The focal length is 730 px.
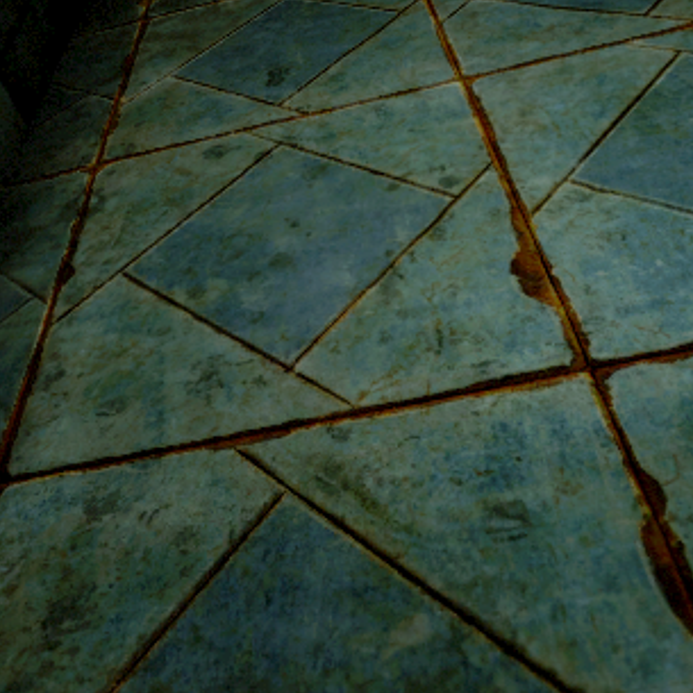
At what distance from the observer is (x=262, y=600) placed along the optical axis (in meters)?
0.87

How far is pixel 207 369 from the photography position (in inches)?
45.0

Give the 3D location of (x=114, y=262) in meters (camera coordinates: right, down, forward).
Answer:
(-0.45, -0.17, 1.39)

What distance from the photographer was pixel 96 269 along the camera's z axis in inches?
54.6

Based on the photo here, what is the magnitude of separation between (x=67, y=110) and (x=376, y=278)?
3.92 ft

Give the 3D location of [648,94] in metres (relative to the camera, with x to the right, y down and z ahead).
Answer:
(0.59, -0.50, 1.40)

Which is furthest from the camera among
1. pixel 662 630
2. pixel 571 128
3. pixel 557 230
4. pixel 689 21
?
pixel 689 21

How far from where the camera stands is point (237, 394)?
3.60ft

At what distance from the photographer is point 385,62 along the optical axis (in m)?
1.72

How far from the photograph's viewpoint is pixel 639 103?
1.39 m

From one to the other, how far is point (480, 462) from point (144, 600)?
1.46 feet

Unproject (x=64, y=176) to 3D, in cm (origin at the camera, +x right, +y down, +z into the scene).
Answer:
(-66, -40, 167)

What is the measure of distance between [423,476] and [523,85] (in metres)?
0.97

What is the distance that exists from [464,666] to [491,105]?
1112 mm

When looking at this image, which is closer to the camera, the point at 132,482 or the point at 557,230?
the point at 132,482

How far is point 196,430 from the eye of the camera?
1.06m

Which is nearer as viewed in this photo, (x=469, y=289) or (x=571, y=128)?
(x=469, y=289)

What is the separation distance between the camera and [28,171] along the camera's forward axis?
67.7 inches

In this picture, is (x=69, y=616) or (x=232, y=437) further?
(x=232, y=437)

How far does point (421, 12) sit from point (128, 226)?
1.00m

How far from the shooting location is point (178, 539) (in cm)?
95

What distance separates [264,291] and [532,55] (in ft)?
2.85

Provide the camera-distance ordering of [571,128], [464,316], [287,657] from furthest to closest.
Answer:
1. [571,128]
2. [464,316]
3. [287,657]
